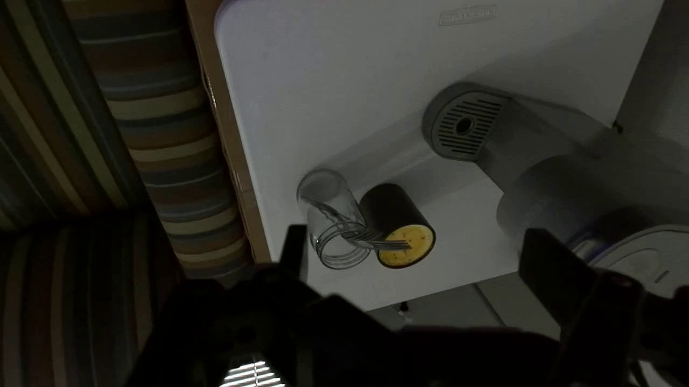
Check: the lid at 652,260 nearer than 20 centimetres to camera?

Nope

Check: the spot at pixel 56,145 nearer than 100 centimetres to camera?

Yep

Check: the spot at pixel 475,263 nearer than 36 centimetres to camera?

Nope

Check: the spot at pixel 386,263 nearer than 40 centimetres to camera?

Nope

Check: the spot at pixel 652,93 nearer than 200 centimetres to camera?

Yep

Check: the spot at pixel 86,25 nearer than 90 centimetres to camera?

Yep

